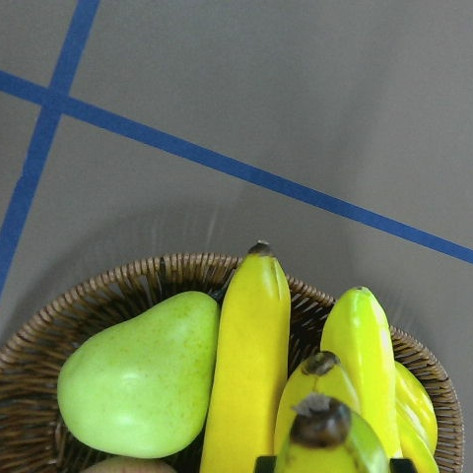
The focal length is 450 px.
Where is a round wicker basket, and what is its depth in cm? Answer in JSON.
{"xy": [25, 438], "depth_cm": 24.9}
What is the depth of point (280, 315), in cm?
22.9
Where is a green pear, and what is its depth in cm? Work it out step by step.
Location: (134, 386)
Endpoints: (66, 361), (212, 380)
Apparent size = √((212 - 66)² + (380 - 361)²) = 147 px
Actual size ≈ 7.0 cm
Depth = focal length · actual size / apparent size = 450 · 7.0 / 147 = 21.4 cm
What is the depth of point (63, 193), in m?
0.255
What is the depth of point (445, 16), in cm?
32.5
